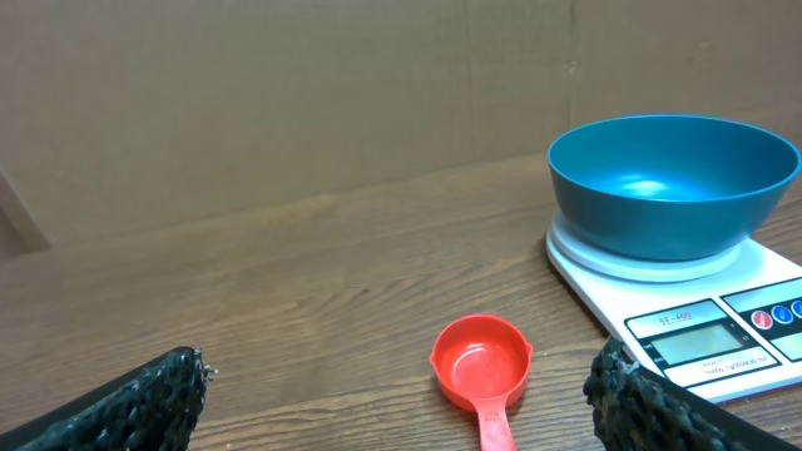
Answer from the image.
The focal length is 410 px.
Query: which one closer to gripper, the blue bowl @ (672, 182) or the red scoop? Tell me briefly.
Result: Closest is the red scoop.
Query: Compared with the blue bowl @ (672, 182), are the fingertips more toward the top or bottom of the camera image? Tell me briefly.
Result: The fingertips are nearer the bottom of the camera image than the blue bowl @ (672, 182).
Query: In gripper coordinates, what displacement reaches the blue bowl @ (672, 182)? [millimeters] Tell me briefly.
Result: It's 254 millimeters right, 58 millimeters down and 290 millimeters forward.
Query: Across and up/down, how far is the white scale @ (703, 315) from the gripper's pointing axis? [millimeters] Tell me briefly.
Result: It's 207 millimeters right and 104 millimeters down.
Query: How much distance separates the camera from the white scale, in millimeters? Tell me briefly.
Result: 276 millimeters from the camera.
